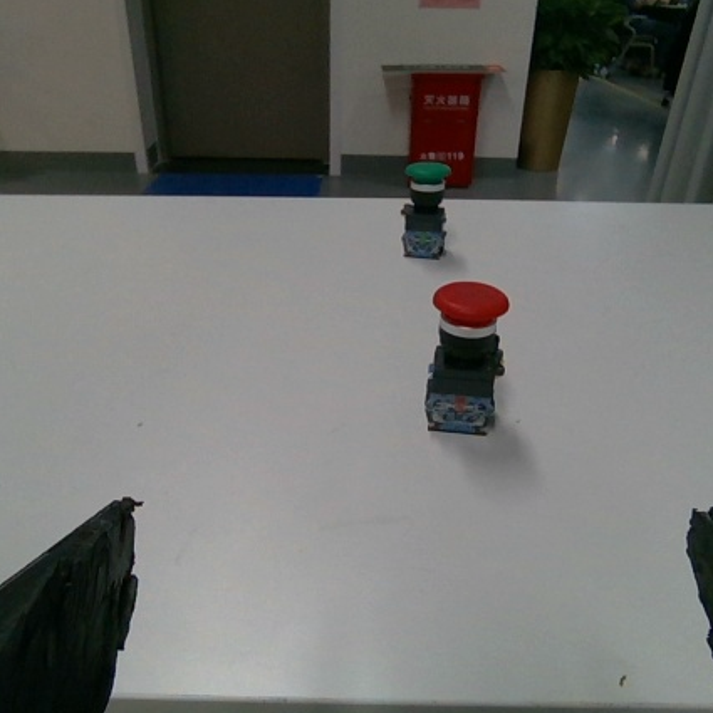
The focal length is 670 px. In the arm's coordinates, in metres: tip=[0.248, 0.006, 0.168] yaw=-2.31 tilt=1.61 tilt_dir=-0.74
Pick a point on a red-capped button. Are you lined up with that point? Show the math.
Red-capped button: at (465, 361)
Where the gripper would land if lowered vertically: below the picture
Offset right in the picture ≈ 0.049 m
Offset up in the picture ≈ 0.225 m
Picture right, in the arm's axes = (cos(yaw), sin(yaw)) = (cos(-2.31), sin(-2.31)) = (-0.674, -0.739)
Picture up, in the arm's axes = (-sin(yaw), cos(yaw)) = (0.739, -0.674)
Move = offset right · picture right + offset up · picture up = 0.049 · (-0.674, -0.739) + 0.225 · (0.739, -0.674) = (0.133, -0.188) m
Target = tip + move = (0.248, 0.006) + (0.133, -0.188) = (0.381, -0.182) m
Length of the move = √(0.133² + (-0.188)²) = 0.230 m
Lined up (within 0.02 m)? 0.230 ≥ 0.02, so no
